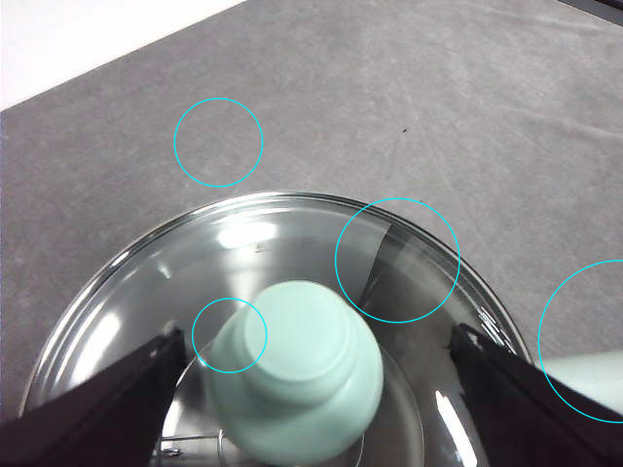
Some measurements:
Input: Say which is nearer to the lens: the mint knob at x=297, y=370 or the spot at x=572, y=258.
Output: mint knob at x=297, y=370
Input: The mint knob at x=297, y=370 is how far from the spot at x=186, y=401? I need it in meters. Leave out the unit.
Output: 0.058
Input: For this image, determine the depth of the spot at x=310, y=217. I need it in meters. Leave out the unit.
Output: 0.177
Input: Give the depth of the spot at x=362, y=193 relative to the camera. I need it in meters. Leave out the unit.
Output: 0.381
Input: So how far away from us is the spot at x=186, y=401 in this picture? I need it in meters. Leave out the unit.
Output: 0.143
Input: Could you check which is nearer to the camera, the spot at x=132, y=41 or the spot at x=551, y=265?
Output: spot at x=551, y=265
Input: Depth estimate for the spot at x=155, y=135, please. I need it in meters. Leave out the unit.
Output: 0.405
